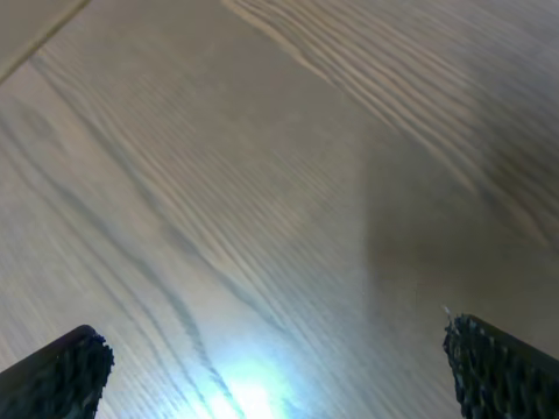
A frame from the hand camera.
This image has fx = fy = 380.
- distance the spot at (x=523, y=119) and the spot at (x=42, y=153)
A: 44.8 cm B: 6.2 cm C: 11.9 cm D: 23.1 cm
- A
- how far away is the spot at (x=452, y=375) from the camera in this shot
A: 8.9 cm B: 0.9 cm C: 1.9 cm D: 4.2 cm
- A
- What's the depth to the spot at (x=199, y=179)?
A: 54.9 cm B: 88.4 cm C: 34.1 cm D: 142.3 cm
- C
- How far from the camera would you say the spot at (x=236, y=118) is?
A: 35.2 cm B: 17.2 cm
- A
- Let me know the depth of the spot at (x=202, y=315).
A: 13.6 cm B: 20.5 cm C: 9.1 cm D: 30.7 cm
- D
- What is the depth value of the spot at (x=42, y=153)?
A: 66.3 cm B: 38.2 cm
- B
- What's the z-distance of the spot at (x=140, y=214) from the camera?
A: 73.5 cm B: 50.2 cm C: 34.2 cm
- C
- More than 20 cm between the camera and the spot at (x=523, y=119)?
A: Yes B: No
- A
